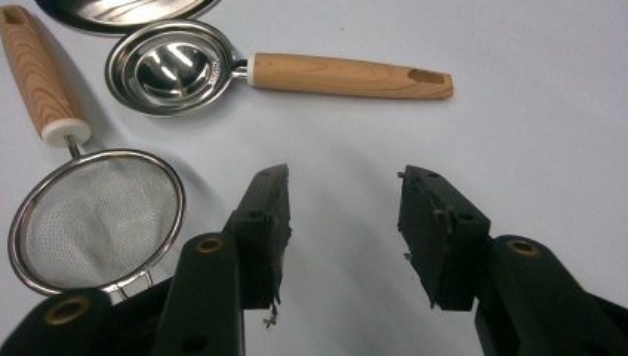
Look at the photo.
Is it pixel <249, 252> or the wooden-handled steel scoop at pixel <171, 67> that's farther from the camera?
The wooden-handled steel scoop at pixel <171, 67>, I'd say.
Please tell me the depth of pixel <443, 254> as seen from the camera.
The depth is 74 mm.
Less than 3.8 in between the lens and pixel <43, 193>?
no
